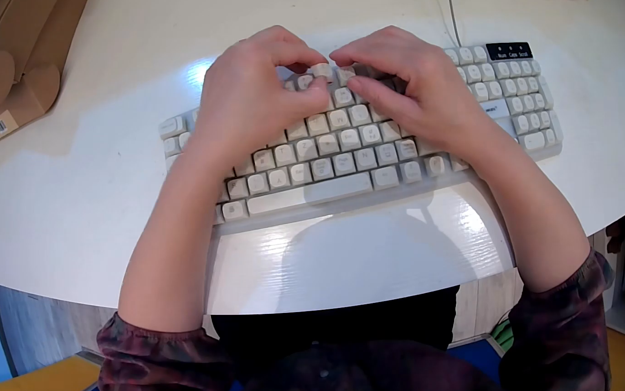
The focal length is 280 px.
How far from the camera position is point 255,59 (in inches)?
6.77

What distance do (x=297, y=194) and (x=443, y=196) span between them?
13.6cm

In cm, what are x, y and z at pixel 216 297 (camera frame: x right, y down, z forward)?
(-9.2, 10.3, 25.5)

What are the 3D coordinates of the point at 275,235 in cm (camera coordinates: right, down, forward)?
(-3.3, 3.7, 25.5)

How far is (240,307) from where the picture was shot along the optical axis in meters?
0.254

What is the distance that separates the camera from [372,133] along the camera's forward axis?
0.229 m

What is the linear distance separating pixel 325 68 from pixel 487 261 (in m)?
0.237

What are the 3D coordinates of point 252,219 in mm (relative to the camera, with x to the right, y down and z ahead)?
(-52, 21, 242)

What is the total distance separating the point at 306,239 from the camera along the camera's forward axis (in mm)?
253

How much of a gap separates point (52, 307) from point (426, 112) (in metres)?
2.094

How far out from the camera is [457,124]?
0.178 m

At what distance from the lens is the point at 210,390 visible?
0.663 ft

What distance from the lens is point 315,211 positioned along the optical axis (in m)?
0.243

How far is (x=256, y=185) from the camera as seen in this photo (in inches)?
9.32

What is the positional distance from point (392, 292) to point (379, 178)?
106 millimetres

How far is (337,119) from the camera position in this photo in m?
0.231

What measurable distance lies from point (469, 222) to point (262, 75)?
220mm

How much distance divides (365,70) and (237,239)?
19.9 cm
